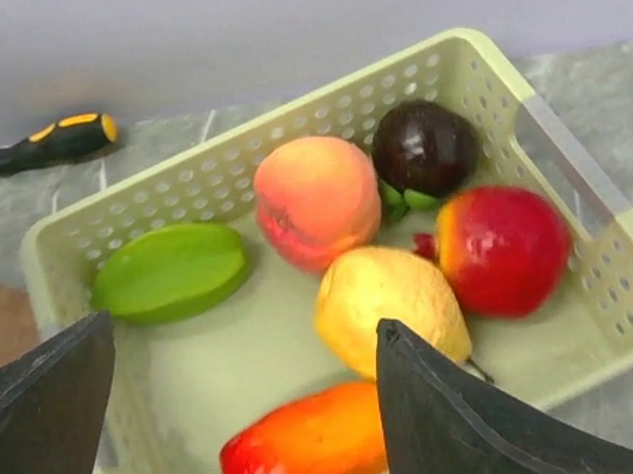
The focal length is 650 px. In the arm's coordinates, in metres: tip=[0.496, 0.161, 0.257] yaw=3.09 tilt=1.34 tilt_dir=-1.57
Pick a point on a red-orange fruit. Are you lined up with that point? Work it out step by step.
Red-orange fruit: at (309, 447)
Spot straight below the gripper: (330, 458)
Gap right in the image ≈ -0.009 m
Gap up in the image ≈ 0.006 m
Image right, in the arm's axes = (cos(yaw), sin(yaw)) = (cos(3.09), sin(3.09)) = (-0.999, 0.052)
Image up, in the arm's axes = (-sin(yaw), cos(yaw)) = (-0.052, -0.999)
Move = gap right × image right + gap up × image up = -0.009 × (-0.999, 0.052) + 0.006 × (-0.052, -0.999) = (0.009, -0.006) m
Target = tip + move = (0.496, 0.161) + (0.009, -0.006) = (0.505, 0.155) m
Length of the move = √(0.009² + (-0.006)²) = 0.011 m
Lined up (within 0.02 m)? 0.011 < 0.02, so yes
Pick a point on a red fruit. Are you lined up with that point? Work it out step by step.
Red fruit: at (502, 248)
Spot straight below the gripper: (330, 458)
Gap right in the image ≈ 0.095 m
Gap up in the image ≈ 0.101 m
Image right, in the arm's axes = (cos(yaw), sin(yaw)) = (cos(3.09), sin(3.09)) = (-0.999, 0.052)
Image up, in the arm's axes = (-sin(yaw), cos(yaw)) = (-0.052, -0.999)
Move = gap right × image right + gap up × image up = 0.095 × (-0.999, 0.052) + 0.101 × (-0.052, -0.999) = (-0.100, -0.096) m
Target = tip + move = (0.496, 0.161) + (-0.100, -0.096) = (0.396, 0.065) m
Length of the move = √((-0.100)² + (-0.096)²) = 0.139 m
Lined up (within 0.02 m)? 0.139 ≥ 0.02, so no
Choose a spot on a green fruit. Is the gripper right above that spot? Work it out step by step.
Green fruit: at (171, 272)
Spot straight below the gripper: (330, 458)
Gap right in the image ≈ -0.091 m
Gap up in the image ≈ 0.110 m
Image right, in the arm's axes = (cos(yaw), sin(yaw)) = (cos(3.09), sin(3.09)) = (-0.999, 0.052)
Image up, in the arm's axes = (-sin(yaw), cos(yaw)) = (-0.052, -0.999)
Move = gap right × image right + gap up × image up = -0.091 × (-0.999, 0.052) + 0.110 × (-0.052, -0.999) = (0.085, -0.115) m
Target = tip + move = (0.496, 0.161) + (0.085, -0.115) = (0.581, 0.046) m
Length of the move = √(0.085² + (-0.115)²) = 0.143 m
Lined up (within 0.02 m)? 0.143 ≥ 0.02, so no
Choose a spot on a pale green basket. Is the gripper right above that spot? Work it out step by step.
Pale green basket: at (343, 88)
Spot straight below the gripper: (330, 458)
Gap right in the image ≈ 0.019 m
Gap up in the image ≈ 0.204 m
Image right, in the arm's axes = (cos(yaw), sin(yaw)) = (cos(3.09), sin(3.09)) = (-0.999, 0.052)
Image up, in the arm's axes = (-sin(yaw), cos(yaw)) = (-0.052, -0.999)
Move = gap right × image right + gap up × image up = 0.019 × (-0.999, 0.052) + 0.204 × (-0.052, -0.999) = (-0.030, -0.203) m
Target = tip + move = (0.496, 0.161) + (-0.030, -0.203) = (0.466, -0.042) m
Length of the move = √((-0.030)² + (-0.203)²) = 0.205 m
Lined up (within 0.02 m)? 0.205 ≥ 0.02, so no
